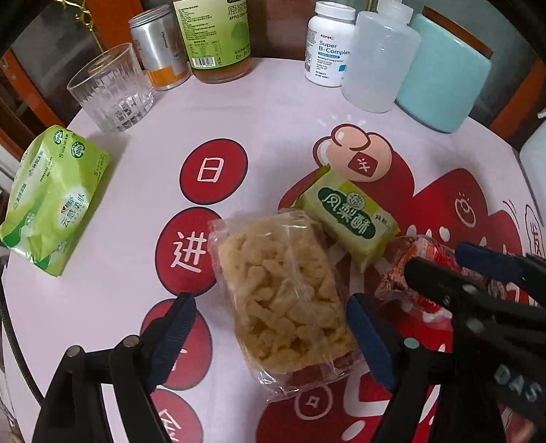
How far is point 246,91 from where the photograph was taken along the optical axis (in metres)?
0.213

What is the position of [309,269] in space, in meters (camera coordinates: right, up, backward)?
(0.019, -0.024, -0.112)

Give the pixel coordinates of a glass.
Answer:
(110, 89)

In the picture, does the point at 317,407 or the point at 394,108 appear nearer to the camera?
the point at 317,407

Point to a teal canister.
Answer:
(444, 74)

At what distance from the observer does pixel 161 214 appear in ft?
0.514

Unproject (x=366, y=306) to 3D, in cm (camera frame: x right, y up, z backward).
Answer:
(4.5, -3.9, -9.4)

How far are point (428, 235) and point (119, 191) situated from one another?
266 millimetres

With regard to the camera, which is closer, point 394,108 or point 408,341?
point 408,341

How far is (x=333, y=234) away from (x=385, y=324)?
0.223 feet

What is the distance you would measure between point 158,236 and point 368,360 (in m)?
0.153

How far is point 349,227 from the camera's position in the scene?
0.435ft

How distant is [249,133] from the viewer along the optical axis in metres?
0.187

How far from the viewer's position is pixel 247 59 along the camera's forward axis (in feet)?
0.691

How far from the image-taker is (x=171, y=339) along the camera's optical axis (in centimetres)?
7.6

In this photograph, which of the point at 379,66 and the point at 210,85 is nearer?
the point at 379,66

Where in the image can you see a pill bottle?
(327, 46)

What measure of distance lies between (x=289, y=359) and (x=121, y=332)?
0.402 ft

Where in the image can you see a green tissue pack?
(50,201)

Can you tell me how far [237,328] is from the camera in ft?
0.337

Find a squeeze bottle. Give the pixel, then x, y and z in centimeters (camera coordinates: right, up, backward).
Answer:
(379, 60), at (9.9, 15.3, -15.1)

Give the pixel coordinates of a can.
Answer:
[158, 49]

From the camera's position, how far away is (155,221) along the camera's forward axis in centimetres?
15.5
